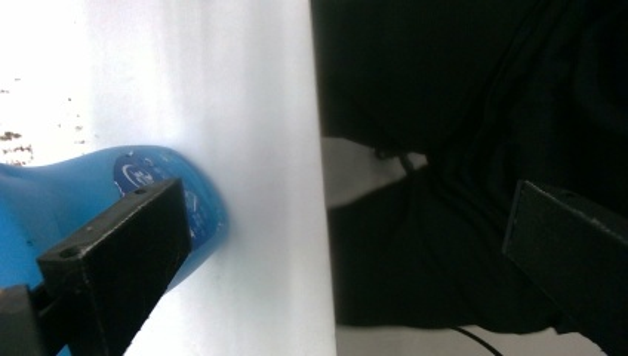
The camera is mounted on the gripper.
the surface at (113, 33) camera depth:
23.7 centimetres
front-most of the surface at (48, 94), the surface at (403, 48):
the surface at (48, 94)
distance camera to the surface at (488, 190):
31.1 centimetres
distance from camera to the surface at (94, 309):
6.1 centimetres
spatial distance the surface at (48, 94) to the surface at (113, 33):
6.9 centimetres
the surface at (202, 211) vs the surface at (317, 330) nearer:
the surface at (202, 211)
